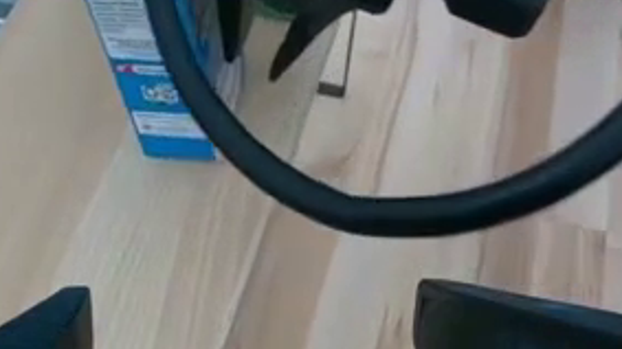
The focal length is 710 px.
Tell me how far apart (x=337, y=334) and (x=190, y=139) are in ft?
0.629

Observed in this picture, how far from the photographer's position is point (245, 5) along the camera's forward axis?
30.4 cm

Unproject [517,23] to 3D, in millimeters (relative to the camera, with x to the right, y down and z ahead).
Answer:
(67, -51, 255)

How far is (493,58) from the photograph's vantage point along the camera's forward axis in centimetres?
62.2

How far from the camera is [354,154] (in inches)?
21.98

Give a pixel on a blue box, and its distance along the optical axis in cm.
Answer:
(126, 18), 28.7 cm

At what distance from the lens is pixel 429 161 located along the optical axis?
21.94 inches

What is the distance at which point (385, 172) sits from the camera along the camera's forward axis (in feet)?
1.805

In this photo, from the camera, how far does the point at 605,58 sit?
0.626 metres

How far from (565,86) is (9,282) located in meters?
0.461

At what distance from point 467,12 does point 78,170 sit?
0.207m

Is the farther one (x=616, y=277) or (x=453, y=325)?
(x=616, y=277)

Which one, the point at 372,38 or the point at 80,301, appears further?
the point at 372,38

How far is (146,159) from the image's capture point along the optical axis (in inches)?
14.35

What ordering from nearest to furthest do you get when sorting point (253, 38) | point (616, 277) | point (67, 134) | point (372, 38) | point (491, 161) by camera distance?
point (67, 134) → point (253, 38) → point (616, 277) → point (491, 161) → point (372, 38)

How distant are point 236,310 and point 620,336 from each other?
257 mm

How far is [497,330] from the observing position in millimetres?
86

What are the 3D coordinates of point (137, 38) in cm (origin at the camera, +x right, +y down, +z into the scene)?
(-7.4, -5.8, 29.6)
